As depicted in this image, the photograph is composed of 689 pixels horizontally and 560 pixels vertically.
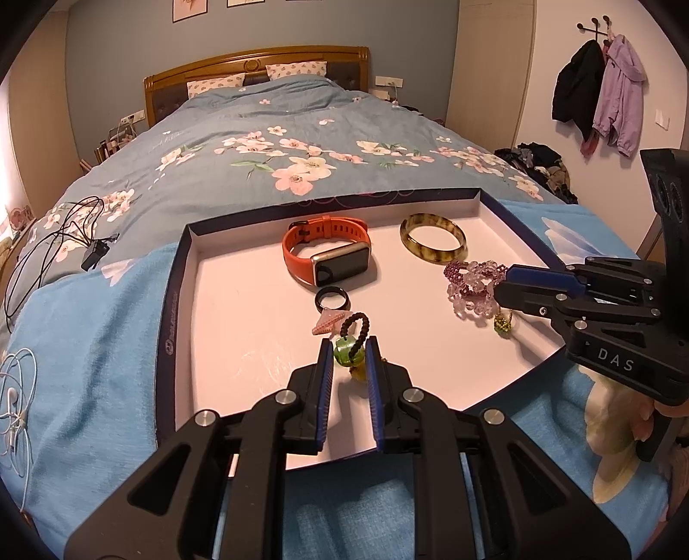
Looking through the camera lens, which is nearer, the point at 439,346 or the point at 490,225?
the point at 439,346

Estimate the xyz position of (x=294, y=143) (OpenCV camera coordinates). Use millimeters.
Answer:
(-142, -361, 638)

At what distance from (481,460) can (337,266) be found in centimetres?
14.4

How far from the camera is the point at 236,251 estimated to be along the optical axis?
20.7cm

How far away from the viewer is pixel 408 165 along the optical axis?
573mm

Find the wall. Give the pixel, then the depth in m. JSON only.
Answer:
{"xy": [540, 107], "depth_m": 1.135}

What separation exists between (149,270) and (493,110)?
2307 millimetres

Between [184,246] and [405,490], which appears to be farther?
[184,246]

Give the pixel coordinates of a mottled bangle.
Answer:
(433, 238)

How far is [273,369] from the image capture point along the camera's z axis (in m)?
0.140

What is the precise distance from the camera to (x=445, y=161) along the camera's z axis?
65.4 cm

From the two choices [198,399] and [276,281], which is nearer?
[198,399]

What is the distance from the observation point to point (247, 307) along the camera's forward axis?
169mm

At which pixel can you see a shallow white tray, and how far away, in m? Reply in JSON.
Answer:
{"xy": [241, 328], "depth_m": 0.157}

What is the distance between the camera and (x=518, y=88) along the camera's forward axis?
4.021 feet

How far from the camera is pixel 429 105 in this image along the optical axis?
203.8 centimetres

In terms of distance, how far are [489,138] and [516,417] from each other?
226.2 centimetres

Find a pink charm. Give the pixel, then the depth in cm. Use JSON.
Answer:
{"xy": [330, 323], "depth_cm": 15.4}

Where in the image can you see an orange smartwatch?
(327, 250)

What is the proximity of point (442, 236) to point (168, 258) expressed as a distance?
0.829ft

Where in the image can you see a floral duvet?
(302, 142)

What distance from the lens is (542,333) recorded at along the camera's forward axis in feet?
0.527

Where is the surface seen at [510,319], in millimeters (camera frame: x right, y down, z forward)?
(111, 28, 156)
